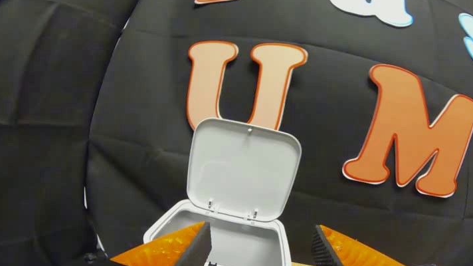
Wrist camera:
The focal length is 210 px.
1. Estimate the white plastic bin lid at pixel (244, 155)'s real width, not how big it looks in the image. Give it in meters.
0.207 m
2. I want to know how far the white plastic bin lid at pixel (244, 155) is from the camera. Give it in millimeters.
396 mm
